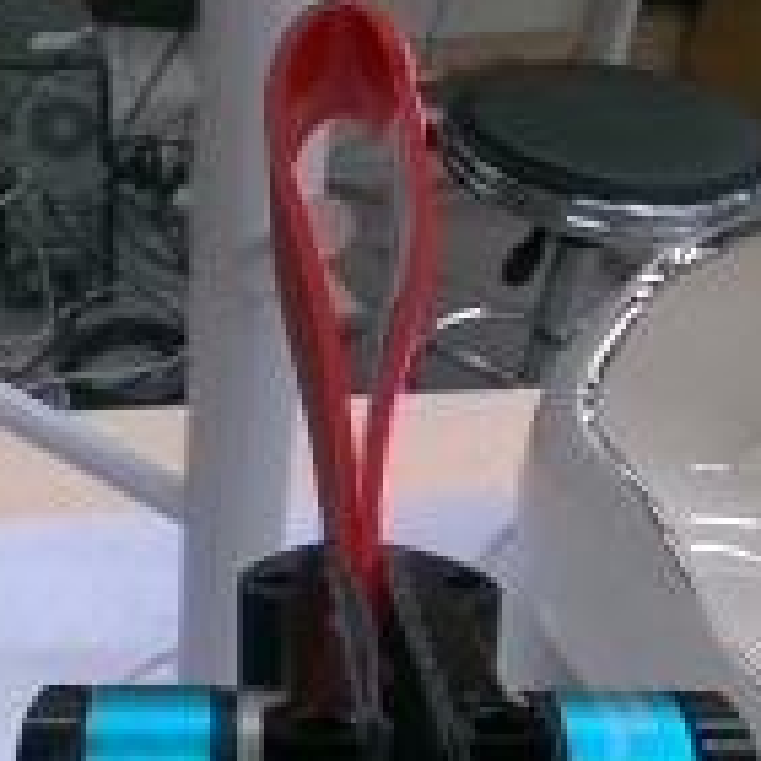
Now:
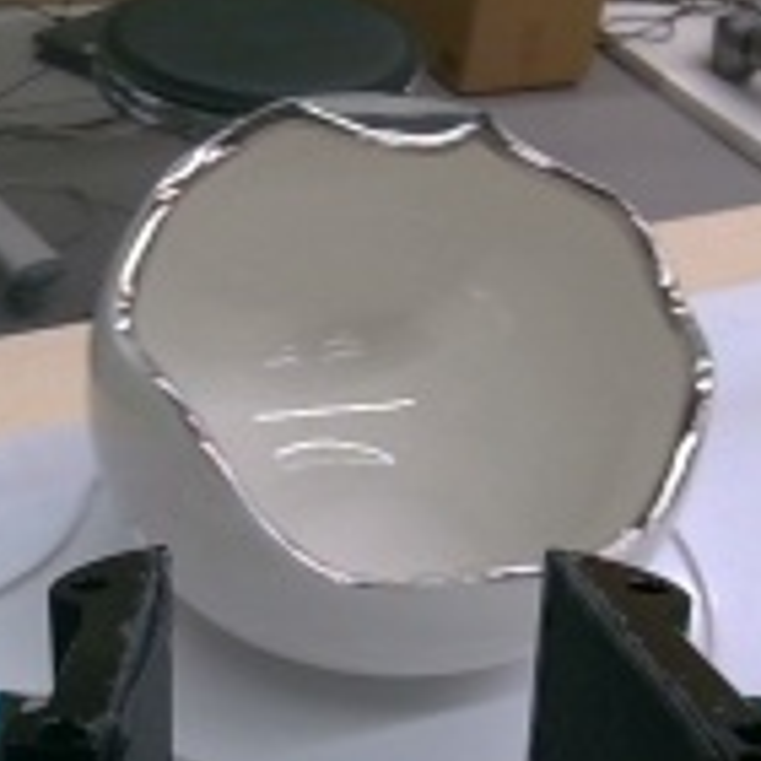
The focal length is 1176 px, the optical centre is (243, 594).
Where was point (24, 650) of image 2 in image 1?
hidden
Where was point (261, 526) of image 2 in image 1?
[718, 634]
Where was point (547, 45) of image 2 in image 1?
out of view
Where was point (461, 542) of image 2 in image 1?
out of view
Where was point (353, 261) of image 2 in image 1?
out of view
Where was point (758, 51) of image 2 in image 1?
out of view
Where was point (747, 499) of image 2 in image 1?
out of view
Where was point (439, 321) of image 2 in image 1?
out of view
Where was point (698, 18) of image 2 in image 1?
out of view
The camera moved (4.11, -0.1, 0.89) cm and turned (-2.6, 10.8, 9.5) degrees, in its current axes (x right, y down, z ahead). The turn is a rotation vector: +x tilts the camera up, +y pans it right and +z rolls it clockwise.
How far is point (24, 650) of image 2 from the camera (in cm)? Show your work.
Same point in image 1: hidden, so can't triangulate
Depth by eye ~ 27.6 cm
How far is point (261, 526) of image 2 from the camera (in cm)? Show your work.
Same point in image 1: (718, 634)
Lens distortion: small
Corrected for the turn = (718, 634) rotated by (2.6, -10.8, -9.5) degrees = (473, 523)
Disparity in x = 473 - 261 = 212 px
Pixels from centre = 473 - 243 = 230 px
Depth = (focal length * move right - pixels from centre * move ahead) / disparity = (1176 * 4.11 - 230 * 0.89) / 212 = (4833.36 - 204.7) / 212 = 4628.66 / 212 = 21.8 cm
